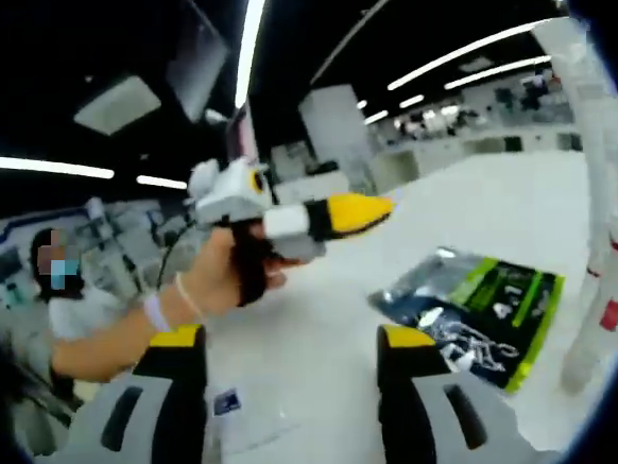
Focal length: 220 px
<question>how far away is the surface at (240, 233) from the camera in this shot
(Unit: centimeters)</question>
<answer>Roughly 18.8 centimeters</answer>
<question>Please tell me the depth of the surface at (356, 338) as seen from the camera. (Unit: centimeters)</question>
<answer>Roughly 16.4 centimeters</answer>
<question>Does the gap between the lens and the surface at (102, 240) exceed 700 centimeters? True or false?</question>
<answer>False</answer>
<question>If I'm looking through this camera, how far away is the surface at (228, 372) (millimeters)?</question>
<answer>Roughly 160 millimeters</answer>
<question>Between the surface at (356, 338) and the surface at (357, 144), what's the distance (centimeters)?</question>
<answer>Roughly 428.5 centimeters</answer>
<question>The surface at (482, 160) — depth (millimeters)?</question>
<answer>Roughly 597 millimeters</answer>
